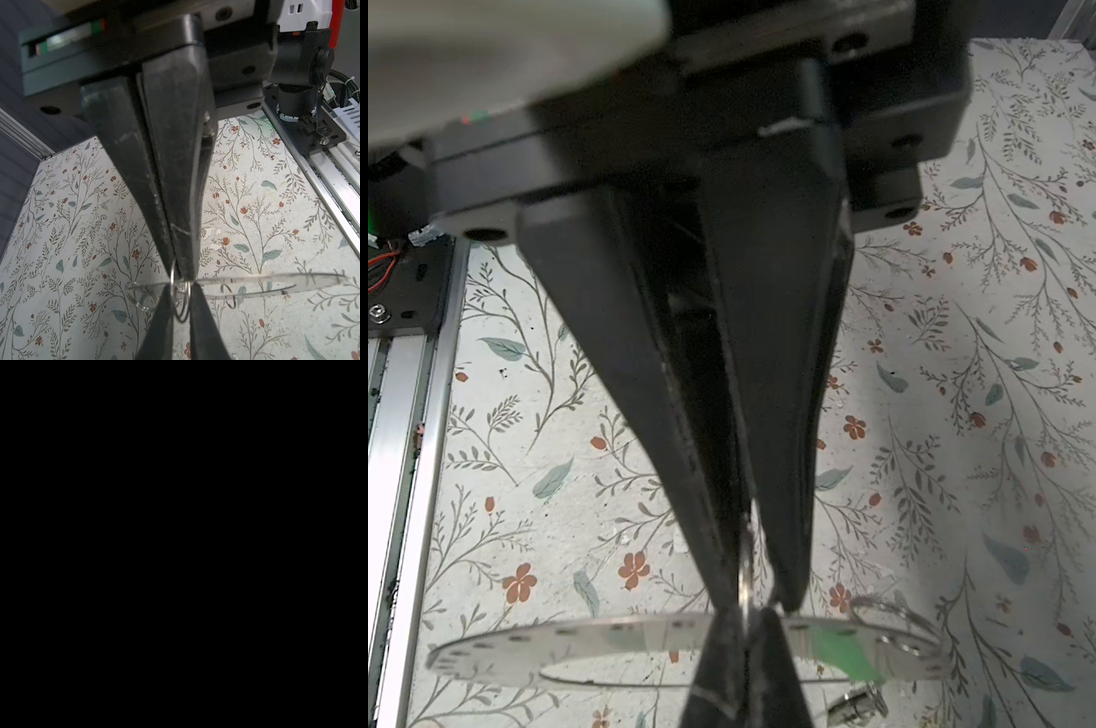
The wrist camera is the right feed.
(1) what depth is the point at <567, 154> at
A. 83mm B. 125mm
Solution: A
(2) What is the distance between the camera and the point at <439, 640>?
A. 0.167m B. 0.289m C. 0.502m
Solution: B
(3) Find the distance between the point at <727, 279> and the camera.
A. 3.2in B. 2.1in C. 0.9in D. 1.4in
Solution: A
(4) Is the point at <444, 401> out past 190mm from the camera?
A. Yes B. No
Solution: A
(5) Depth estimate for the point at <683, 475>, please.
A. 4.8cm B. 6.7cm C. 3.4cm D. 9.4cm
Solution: D
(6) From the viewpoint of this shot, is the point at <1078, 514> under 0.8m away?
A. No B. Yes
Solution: B
